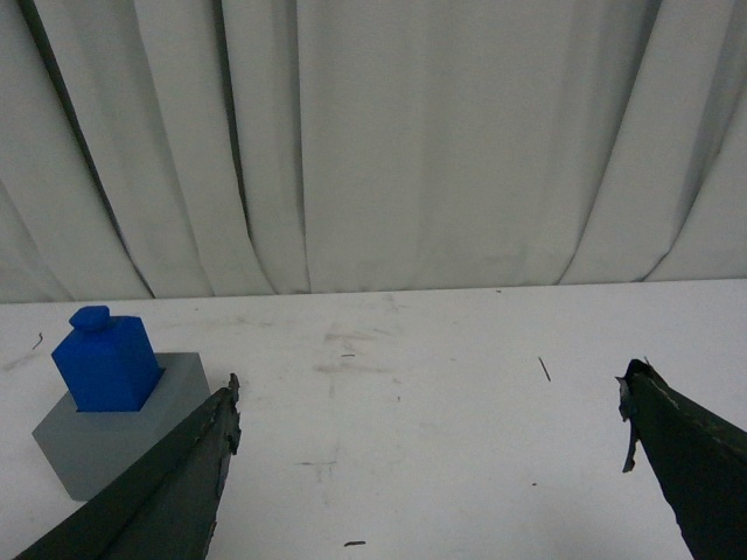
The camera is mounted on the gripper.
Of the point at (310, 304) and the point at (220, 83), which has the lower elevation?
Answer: the point at (310, 304)
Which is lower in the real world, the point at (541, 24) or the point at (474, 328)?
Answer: the point at (474, 328)
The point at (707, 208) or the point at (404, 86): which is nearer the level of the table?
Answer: the point at (707, 208)
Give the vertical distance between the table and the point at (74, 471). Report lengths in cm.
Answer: around 4.0 cm
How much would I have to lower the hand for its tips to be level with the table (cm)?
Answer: around 26.0 cm
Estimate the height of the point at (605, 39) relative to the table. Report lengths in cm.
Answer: around 30.6 cm
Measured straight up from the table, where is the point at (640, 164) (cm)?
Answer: around 17.8 cm
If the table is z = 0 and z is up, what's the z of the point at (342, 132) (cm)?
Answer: around 22.6 cm
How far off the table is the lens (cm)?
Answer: around 33.0 cm
